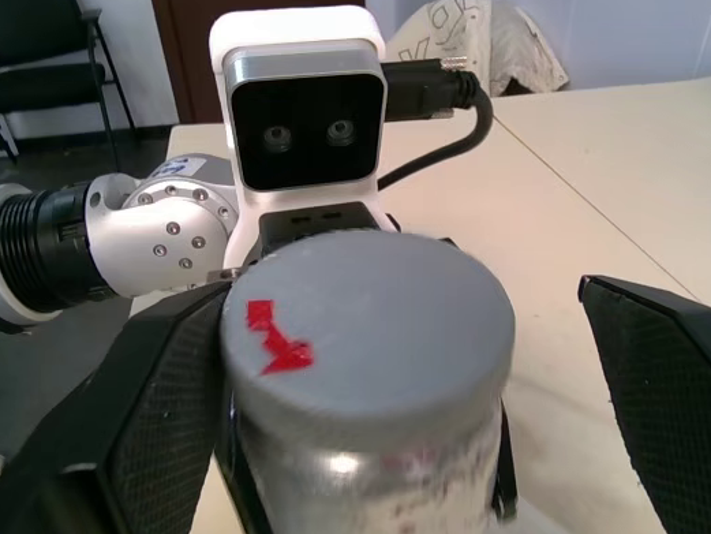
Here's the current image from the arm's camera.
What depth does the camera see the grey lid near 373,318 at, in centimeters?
The grey lid near 373,318 sits about 8.3cm away.
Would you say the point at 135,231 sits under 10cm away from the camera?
No
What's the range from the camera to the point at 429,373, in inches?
Its depth is about 2.9in.
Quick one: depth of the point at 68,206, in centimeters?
It's roughly 24.3cm from the lens.
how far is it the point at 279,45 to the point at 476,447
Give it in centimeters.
I get 10.7cm.
